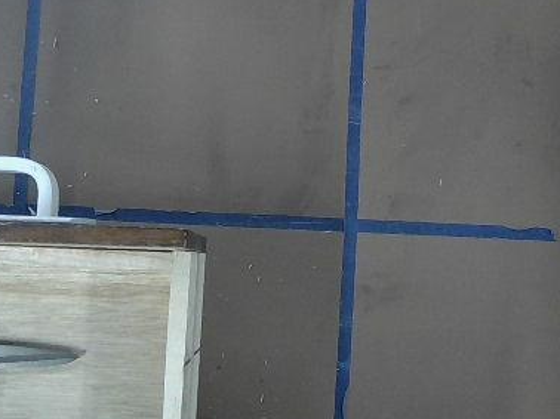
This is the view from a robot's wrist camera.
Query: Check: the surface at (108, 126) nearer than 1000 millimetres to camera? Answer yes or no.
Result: Yes.
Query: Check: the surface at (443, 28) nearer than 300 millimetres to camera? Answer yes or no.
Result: No.
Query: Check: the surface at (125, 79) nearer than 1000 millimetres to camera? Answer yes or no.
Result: Yes.
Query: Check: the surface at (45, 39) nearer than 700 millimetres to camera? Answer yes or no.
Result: Yes.
